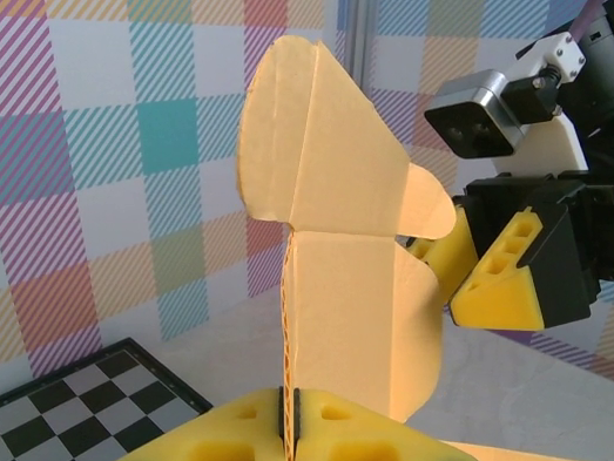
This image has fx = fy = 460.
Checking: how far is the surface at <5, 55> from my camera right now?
0.427 meters
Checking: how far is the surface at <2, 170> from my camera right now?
0.448 meters
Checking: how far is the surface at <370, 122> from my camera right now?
0.146 meters
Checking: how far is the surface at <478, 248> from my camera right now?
0.274 meters
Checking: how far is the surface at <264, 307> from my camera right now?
0.769 meters
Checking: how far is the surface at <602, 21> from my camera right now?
0.274 meters
